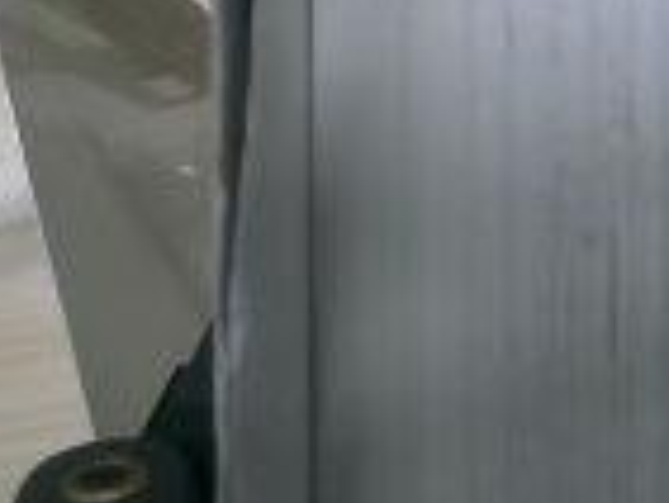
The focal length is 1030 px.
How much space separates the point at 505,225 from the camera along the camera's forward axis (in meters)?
0.061

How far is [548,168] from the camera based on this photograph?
6.0cm

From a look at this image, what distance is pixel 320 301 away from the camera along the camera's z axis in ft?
0.209

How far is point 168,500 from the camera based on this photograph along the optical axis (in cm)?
7.7

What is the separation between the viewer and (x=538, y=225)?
2.39 inches

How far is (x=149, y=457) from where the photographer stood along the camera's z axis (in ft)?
0.271

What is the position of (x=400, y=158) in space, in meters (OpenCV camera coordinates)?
(0.004, -0.006, 0.062)

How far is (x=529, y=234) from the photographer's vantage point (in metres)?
0.061

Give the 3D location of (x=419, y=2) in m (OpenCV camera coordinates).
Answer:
(0.005, -0.015, 0.062)

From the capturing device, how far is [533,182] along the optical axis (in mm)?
61

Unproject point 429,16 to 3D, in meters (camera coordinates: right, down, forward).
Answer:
(0.006, -0.014, 0.062)

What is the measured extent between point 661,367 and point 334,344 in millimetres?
20

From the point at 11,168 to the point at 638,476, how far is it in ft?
0.803

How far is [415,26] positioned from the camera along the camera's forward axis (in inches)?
2.43
